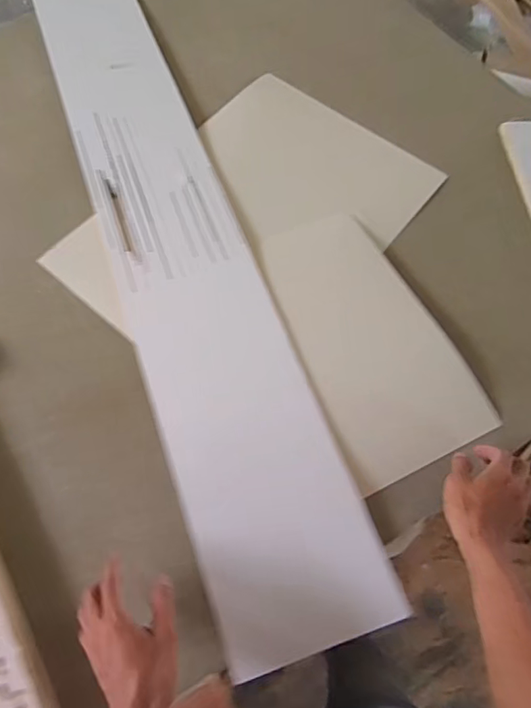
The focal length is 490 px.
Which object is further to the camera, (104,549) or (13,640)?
(104,549)

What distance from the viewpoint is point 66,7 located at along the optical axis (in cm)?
94.4

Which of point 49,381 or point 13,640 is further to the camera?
point 49,381

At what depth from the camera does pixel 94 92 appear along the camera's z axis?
2.828 ft

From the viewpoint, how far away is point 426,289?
0.791 m

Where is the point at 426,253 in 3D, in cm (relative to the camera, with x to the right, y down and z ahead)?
(24.9, -16.4, 80.7)

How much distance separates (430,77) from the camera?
955 millimetres

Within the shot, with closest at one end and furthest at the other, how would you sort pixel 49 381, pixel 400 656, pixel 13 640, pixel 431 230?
1. pixel 13 640
2. pixel 49 381
3. pixel 431 230
4. pixel 400 656

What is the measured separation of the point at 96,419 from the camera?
65.1 centimetres

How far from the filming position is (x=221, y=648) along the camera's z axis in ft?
1.844

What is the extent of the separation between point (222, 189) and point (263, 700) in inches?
44.98

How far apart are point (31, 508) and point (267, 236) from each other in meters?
0.527

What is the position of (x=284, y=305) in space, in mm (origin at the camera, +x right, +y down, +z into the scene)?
(22, -75, 730)

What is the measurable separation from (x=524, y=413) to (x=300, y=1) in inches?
38.31

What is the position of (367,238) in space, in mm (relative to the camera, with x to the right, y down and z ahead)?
(156, -189, 801)

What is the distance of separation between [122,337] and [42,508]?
0.820 ft

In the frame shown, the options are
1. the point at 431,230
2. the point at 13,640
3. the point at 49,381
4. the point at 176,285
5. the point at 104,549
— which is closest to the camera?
the point at 13,640

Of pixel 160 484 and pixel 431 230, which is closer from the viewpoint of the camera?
pixel 160 484

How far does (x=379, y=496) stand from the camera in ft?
2.134

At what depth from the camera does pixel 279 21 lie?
40.74 inches

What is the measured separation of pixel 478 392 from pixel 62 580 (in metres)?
0.591

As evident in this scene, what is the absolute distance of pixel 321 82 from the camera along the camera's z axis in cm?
94.2

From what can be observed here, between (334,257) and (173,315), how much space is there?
26.6cm
